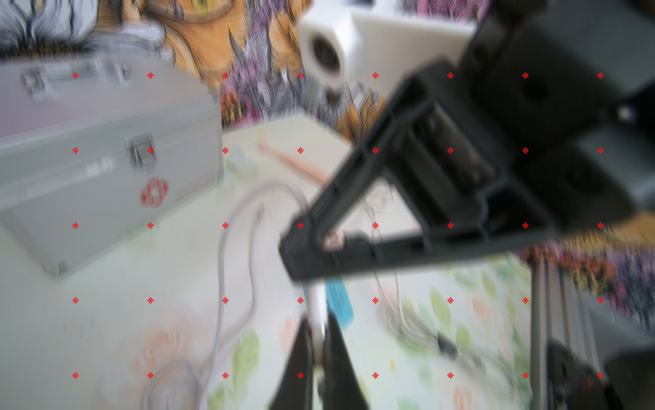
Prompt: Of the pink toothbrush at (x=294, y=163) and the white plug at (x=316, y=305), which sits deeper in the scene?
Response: The pink toothbrush

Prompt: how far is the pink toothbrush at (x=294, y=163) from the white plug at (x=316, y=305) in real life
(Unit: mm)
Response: 451mm

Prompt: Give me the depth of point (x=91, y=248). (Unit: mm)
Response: 288mm

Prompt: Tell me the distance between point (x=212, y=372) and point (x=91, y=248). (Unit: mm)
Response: 210mm

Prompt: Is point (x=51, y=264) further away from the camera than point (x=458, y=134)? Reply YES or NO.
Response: YES

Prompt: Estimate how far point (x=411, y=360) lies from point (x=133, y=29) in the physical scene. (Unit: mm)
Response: 618mm

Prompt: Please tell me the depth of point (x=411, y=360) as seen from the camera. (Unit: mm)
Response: 313mm

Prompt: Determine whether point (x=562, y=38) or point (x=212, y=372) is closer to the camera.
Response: Point (x=562, y=38)

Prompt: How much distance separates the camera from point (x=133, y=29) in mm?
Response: 359mm

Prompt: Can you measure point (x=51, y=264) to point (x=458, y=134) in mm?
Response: 403mm

